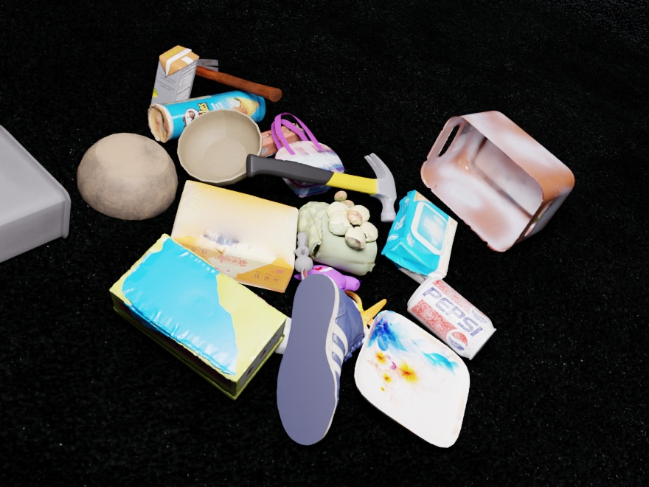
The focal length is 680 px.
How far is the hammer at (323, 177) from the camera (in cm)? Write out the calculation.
Edge pixels: (247, 155), (393, 204)
Actual size parallel to the image plane ≈ 27.9 cm
Size in pixels = √((393 − 247)² + (204 − 155)²) = 154 px
Distance from the camera = focal length × actual size ÷ size in pixels = 680 × 27.9 ÷ 154 = 123.2 cm
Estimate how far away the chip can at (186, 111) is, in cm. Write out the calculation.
Edge pixels: (148, 123), (266, 104)
Actual size parallel to the image plane ≈ 23.0 cm
Size in pixels = √((266 − 148)² + (123 − 104)²) = 120 px
Distance from the camera = focal length × actual size ÷ size in pixels = 680 × 23.0 ÷ 120 = 130.3 cm
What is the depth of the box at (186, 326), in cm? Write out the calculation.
Edge pixels: (133, 265), (264, 363)
Actual size parallel to the image plane ≈ 22.7 cm
Size in pixels = √((264 − 133)² + (363 − 265)²) = 164 px
Distance from the camera = focal length × actual size ÷ size in pixels = 680 × 22.7 ÷ 164 = 94.1 cm
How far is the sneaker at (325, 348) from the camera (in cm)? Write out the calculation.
Edge pixels: (334, 281), (301, 444)
Actual size parallel to the image plane ≈ 24.1 cm
Size in pixels = √((334 − 301)² + (444 − 281)²) = 166 px
Distance from the camera = focal length × actual size ÷ size in pixels = 680 × 24.1 ÷ 166 = 98.7 cm
